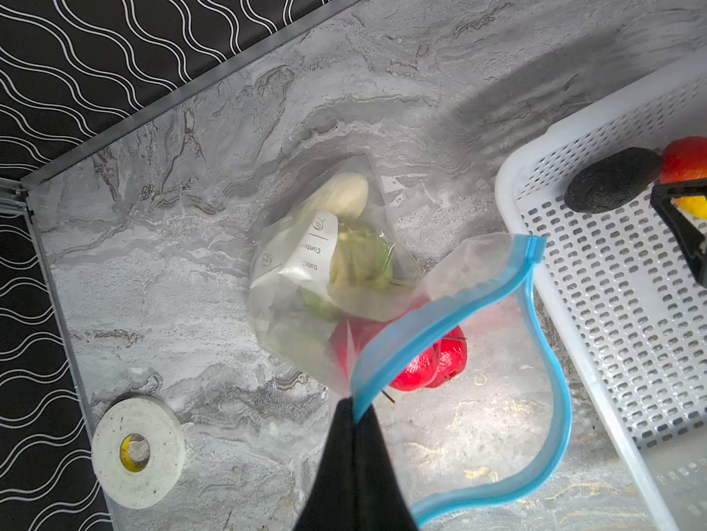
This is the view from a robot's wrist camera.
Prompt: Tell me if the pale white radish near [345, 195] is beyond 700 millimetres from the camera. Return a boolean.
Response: false

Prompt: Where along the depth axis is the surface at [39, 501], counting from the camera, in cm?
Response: 38.4 centimetres

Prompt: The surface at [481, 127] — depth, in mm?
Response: 341 millimetres

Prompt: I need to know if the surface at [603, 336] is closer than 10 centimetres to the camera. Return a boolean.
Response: false

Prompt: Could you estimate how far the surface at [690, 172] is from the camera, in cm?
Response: 26.8 centimetres

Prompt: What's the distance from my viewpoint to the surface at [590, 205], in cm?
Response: 28.3 centimetres

